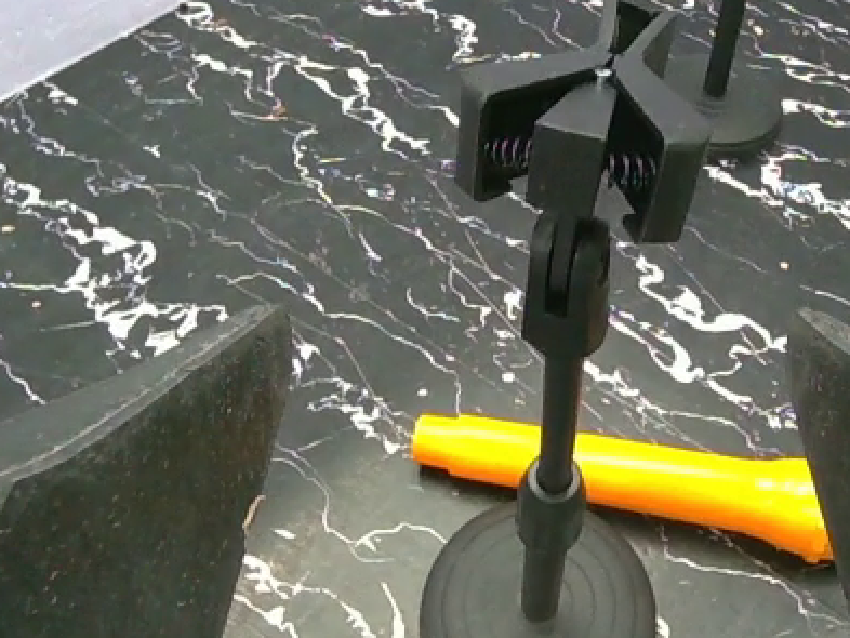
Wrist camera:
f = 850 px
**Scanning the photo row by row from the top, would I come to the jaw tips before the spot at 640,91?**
No.

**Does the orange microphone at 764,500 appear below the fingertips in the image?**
Yes.

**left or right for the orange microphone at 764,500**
Right.

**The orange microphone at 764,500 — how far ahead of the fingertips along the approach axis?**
About 7.5 centimetres.

